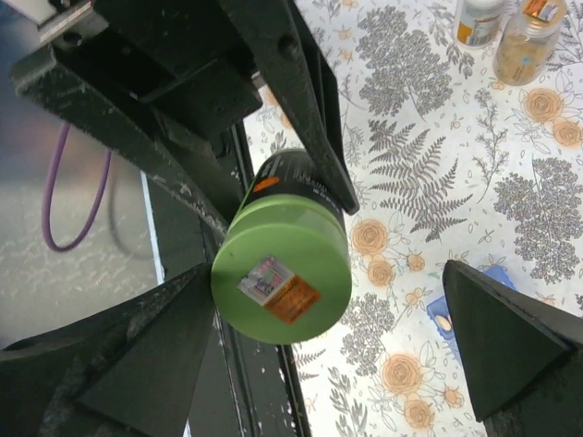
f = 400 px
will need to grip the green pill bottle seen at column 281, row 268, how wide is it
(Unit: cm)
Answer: About 4.6 centimeters.
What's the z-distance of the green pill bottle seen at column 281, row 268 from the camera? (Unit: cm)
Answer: About 13.5 centimeters from the camera.
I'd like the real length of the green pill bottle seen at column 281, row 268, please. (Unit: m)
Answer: It's 0.071 meters long.
